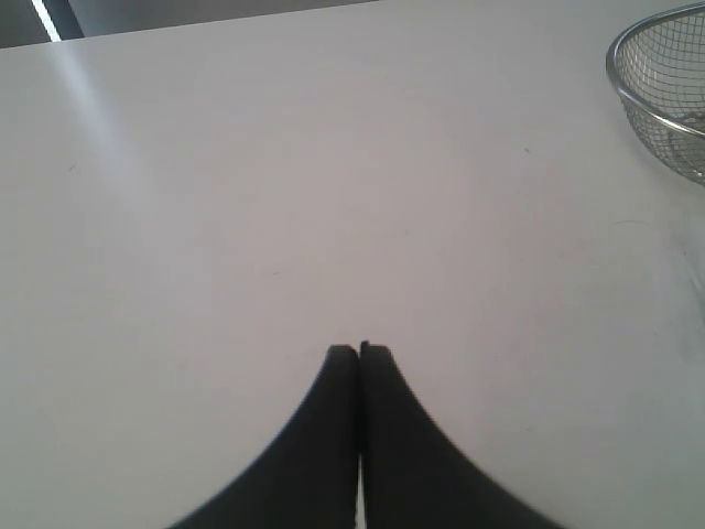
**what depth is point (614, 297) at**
approx. 11.3 inches

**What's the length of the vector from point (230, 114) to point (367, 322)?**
approx. 11.0 inches

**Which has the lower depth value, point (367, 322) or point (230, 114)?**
point (367, 322)

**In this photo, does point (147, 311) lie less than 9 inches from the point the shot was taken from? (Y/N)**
N

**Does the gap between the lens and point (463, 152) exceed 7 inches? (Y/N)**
Y

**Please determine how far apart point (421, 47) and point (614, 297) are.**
approx. 13.9 inches

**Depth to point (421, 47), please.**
approx. 21.7 inches

